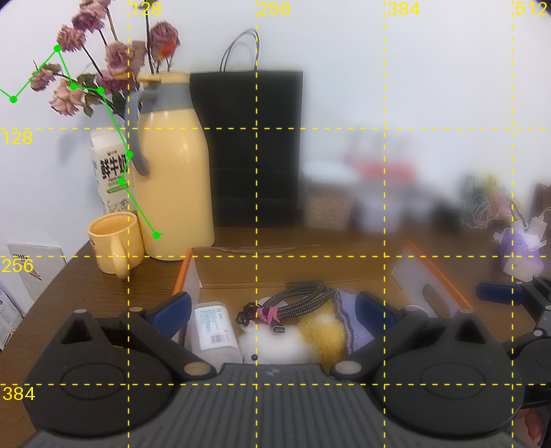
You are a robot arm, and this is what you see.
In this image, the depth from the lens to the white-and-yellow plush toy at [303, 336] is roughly 0.229 m.
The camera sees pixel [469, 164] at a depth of 0.610 m.
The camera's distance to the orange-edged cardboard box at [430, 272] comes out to 0.303 m.
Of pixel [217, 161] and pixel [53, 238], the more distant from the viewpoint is pixel [53, 238].
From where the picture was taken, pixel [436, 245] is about 0.502 m away.
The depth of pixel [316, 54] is 0.492 m.
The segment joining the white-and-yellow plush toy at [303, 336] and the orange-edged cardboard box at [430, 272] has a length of 0.206 m.
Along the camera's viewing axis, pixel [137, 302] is 0.324 m out.
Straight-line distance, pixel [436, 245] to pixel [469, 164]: 0.353 m.
